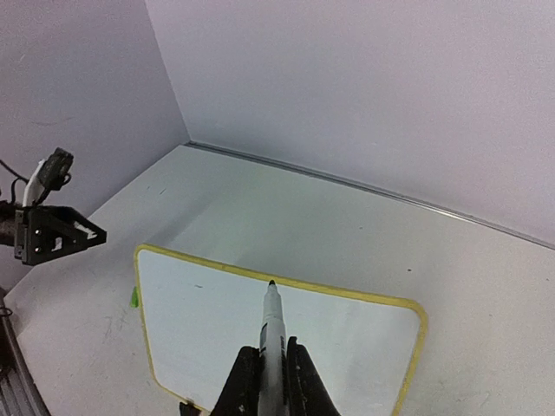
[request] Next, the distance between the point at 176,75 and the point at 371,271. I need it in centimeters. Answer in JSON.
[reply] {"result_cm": 74.2}
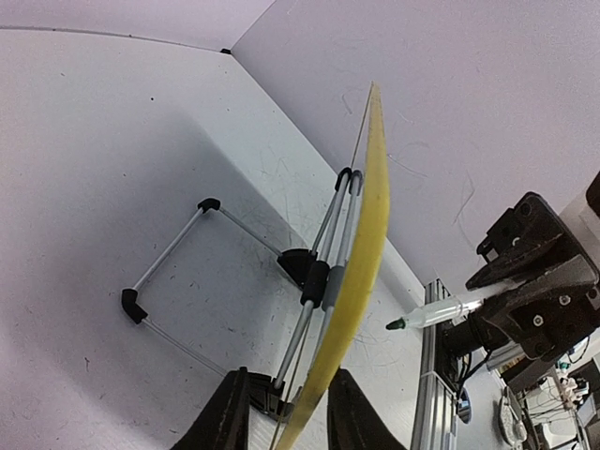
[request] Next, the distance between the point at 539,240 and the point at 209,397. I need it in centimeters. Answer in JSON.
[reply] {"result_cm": 23.6}
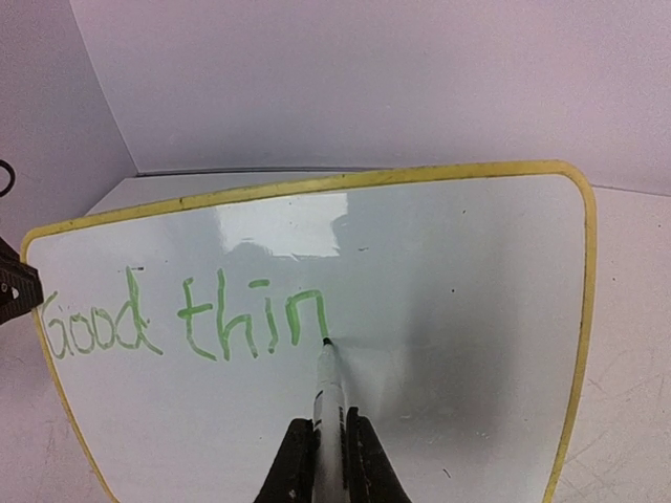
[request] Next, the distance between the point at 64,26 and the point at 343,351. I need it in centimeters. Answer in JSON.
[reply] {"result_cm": 86.3}
